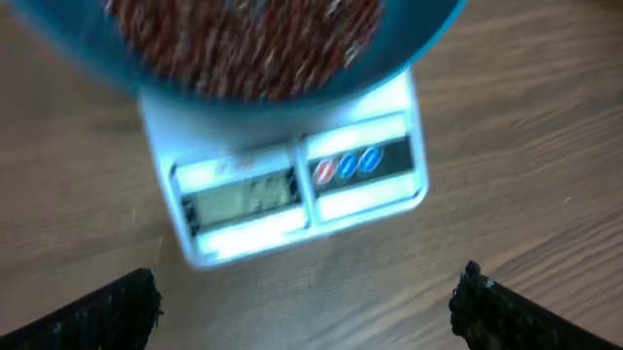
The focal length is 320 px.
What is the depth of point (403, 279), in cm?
21.7
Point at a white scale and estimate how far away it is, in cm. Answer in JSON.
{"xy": [274, 180], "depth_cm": 18.2}
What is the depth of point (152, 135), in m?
0.167
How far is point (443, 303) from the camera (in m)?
0.222
